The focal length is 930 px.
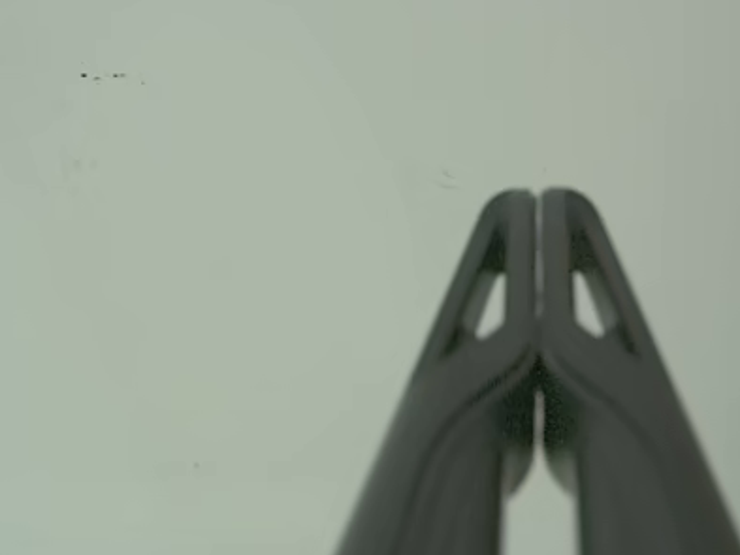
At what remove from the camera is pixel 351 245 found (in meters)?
0.756

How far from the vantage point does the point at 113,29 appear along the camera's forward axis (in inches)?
26.31

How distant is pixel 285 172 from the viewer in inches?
28.37

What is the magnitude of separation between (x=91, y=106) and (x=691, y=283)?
481 millimetres

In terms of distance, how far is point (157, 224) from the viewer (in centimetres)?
76.6

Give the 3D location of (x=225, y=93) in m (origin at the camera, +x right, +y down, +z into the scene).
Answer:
(-0.103, -0.135, 0.685)

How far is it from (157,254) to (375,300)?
176mm

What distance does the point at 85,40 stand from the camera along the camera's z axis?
0.678 m

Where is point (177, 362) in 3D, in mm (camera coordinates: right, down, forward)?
(-157, 68, 828)

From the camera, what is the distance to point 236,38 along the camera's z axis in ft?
2.151

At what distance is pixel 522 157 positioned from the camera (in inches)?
26.67

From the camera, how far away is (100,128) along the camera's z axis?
721 millimetres

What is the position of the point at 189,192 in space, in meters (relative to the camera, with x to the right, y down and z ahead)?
(-0.136, -0.068, 0.745)

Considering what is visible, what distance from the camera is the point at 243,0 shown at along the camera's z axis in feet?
2.090
